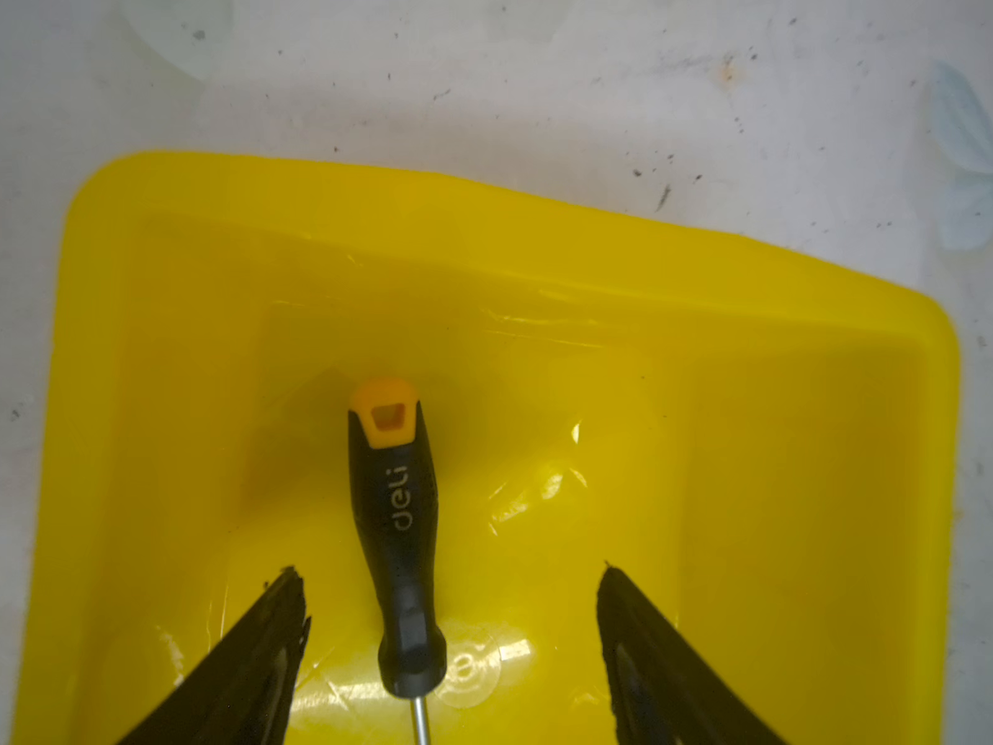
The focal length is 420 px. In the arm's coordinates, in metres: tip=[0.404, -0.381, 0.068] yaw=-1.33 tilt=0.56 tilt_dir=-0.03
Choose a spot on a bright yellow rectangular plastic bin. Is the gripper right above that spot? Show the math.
Bright yellow rectangular plastic bin: pixel (689, 397)
Where the gripper would land: (438, 555)
Offset right in the picture ≈ 0.096 m
Offset up in the picture ≈ 0.042 m
Picture right, in the arm's axes = (cos(yaw), sin(yaw)) = (cos(-1.33), sin(-1.33)) = (0.238, -0.971)
Picture up, in the arm's axes = (-sin(yaw), cos(yaw)) = (0.971, 0.238)
Move = offset right · picture right + offset up · picture up = 0.096 · (0.238, -0.971) + 0.042 · (0.971, 0.238) = (0.064, -0.083) m
Goal = tip + move = (0.404, -0.381) + (0.064, -0.083) = (0.468, -0.464) m
Length of the move = √(0.064² + (-0.083)²) = 0.105 m
Lined up (within 0.02 m)? 0.105 ≥ 0.02, so no
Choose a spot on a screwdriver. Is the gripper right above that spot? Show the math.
Screwdriver: pixel (391, 474)
Where the gripper would land: (438, 555)
Offset right in the picture ≈ -0.014 m
Offset up in the picture ≈ 0.023 m
Picture right, in the arm's axes = (cos(yaw), sin(yaw)) = (cos(-1.33), sin(-1.33)) = (0.238, -0.971)
Picture up, in the arm's axes = (-sin(yaw), cos(yaw)) = (0.971, 0.238)
Move = offset right · picture right + offset up · picture up = -0.014 · (0.238, -0.971) + 0.023 · (0.971, 0.238) = (0.019, 0.019) m
Goal = tip + move = (0.404, -0.381) + (0.019, 0.019) = (0.423, -0.362) m
Length of the move = √(0.019² + 0.019²) = 0.027 m
Lined up (within 0.02 m)? 0.027 ≥ 0.02, so no
